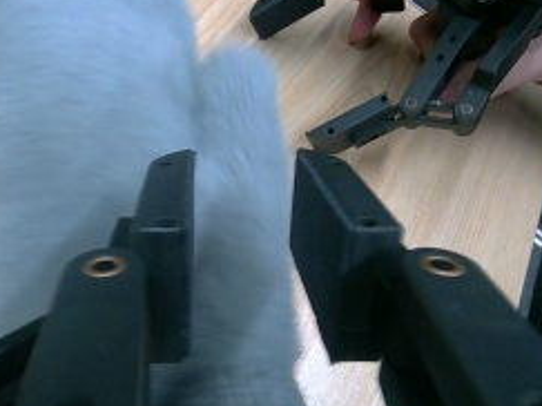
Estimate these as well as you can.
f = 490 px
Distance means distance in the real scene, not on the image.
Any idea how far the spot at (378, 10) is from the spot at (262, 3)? around 2.8 inches
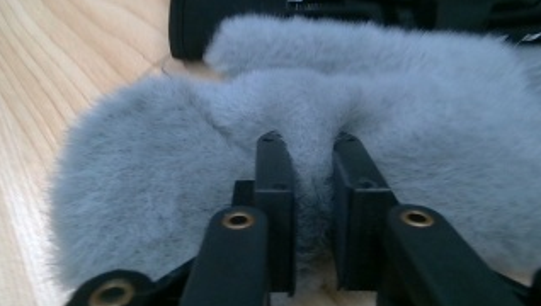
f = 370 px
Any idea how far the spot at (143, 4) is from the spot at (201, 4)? around 1.9 inches
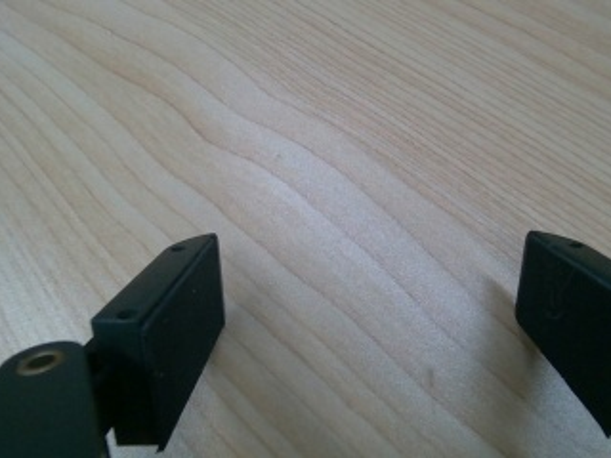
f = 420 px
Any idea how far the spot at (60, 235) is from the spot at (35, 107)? around 2.1 inches
